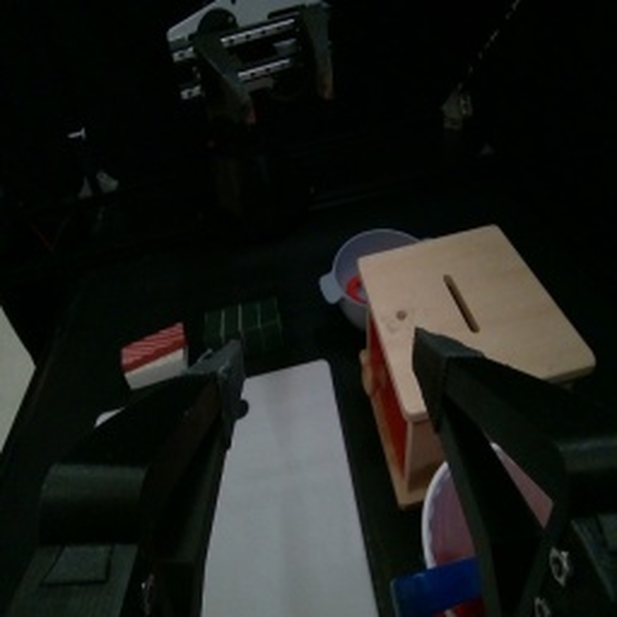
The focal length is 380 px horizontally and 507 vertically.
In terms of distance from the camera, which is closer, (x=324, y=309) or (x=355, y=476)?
(x=355, y=476)

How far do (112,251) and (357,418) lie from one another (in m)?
0.486

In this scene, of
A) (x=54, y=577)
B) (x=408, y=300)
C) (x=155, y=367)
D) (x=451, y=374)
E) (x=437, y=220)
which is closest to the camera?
(x=54, y=577)

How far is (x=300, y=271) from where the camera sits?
22.19 inches

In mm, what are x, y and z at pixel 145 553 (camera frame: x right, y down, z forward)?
(-32, 36, 73)

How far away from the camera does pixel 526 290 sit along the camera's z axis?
0.344 metres

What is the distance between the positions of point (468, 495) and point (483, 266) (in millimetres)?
300

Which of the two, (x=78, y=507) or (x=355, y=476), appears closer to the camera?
(x=78, y=507)

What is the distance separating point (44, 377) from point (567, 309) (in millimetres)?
672

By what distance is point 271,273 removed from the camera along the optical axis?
0.568 meters

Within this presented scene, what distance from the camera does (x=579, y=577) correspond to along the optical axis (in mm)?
68

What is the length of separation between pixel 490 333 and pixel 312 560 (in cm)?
20.8

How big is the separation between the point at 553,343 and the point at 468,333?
0.213 ft

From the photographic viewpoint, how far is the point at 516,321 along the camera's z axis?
0.323m

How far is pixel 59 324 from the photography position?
0.560m

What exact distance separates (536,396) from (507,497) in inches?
1.17

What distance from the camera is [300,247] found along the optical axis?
600 mm

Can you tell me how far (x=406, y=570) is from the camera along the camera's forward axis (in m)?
0.302

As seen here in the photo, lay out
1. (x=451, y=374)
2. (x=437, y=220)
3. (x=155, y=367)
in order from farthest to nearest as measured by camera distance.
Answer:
(x=437, y=220) > (x=155, y=367) > (x=451, y=374)

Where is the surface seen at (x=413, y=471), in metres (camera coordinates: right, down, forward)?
(0.090, 0.104, 0.322)

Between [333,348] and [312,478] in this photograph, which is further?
[333,348]

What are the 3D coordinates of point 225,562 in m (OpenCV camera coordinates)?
(-0.071, 0.164, 0.324)

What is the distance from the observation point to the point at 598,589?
0.064 meters
